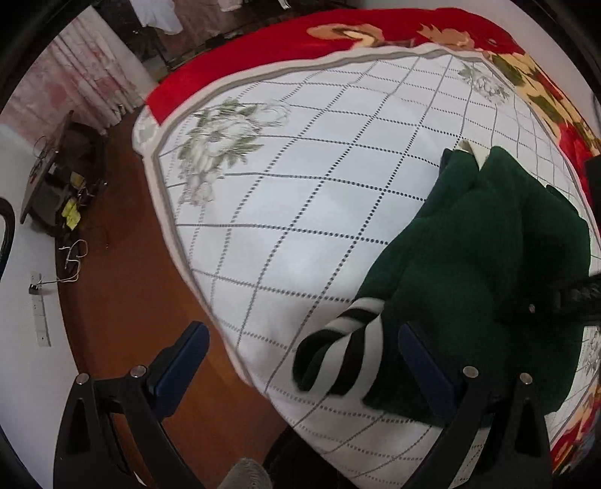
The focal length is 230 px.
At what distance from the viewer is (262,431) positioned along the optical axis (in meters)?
0.615

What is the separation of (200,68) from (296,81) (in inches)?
7.63

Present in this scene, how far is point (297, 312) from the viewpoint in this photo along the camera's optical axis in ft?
0.626

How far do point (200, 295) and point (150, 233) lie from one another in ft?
2.521

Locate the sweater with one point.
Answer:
[487,263]

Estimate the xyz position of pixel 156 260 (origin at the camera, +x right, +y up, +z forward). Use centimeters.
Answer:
(-57.2, -2.0, 77.6)

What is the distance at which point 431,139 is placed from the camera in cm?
22.6

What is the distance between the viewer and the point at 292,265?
0.194 metres

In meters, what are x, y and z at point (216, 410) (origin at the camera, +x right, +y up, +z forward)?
(-0.307, -0.547, 0.643)

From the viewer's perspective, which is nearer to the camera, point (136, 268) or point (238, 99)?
point (238, 99)

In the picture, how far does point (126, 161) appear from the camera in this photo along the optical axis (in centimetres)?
92.7

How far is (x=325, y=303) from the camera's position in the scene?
0.615ft

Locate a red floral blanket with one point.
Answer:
(263, 48)

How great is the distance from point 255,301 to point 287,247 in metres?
0.058

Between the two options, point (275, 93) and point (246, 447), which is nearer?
point (275, 93)

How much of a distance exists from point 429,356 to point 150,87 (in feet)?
5.396

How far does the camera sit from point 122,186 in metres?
0.890

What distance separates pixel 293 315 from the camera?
19.1 cm

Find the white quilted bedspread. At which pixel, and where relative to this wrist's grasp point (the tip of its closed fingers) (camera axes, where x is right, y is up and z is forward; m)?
[300, 207], offset (-0.002, 0.078, 0.074)

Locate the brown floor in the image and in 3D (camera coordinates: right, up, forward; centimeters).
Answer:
[123,300], at (-78.4, -19.8, 77.2)

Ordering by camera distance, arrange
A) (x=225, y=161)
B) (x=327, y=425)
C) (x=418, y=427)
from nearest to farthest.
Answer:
1. (x=418, y=427)
2. (x=327, y=425)
3. (x=225, y=161)
